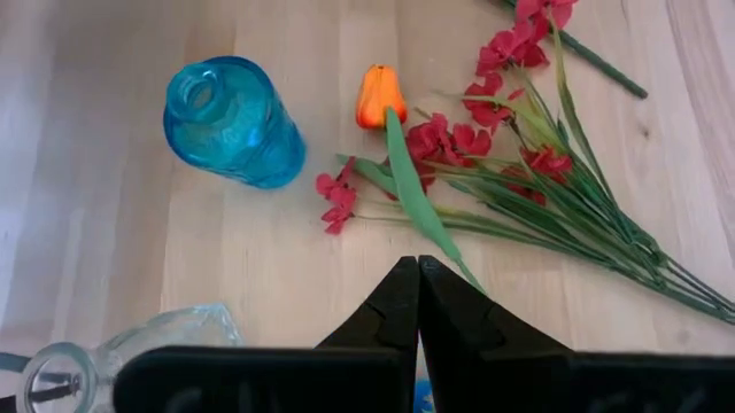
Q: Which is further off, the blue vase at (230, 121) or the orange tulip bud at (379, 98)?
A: the orange tulip bud
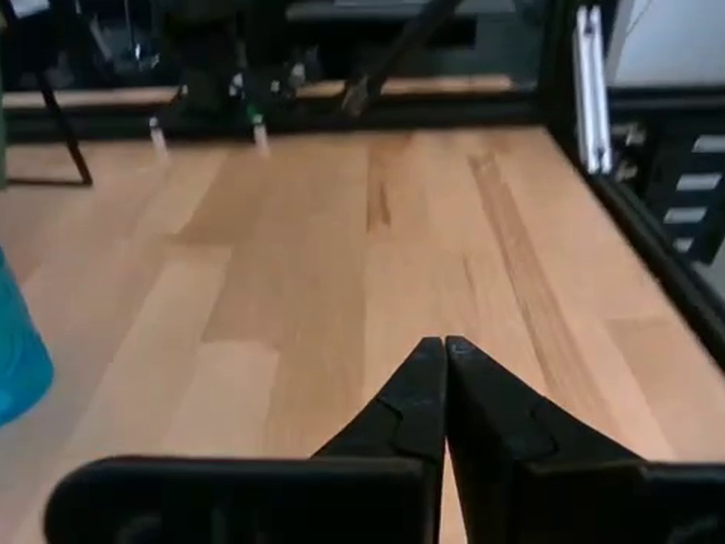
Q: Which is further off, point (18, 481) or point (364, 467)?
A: point (18, 481)
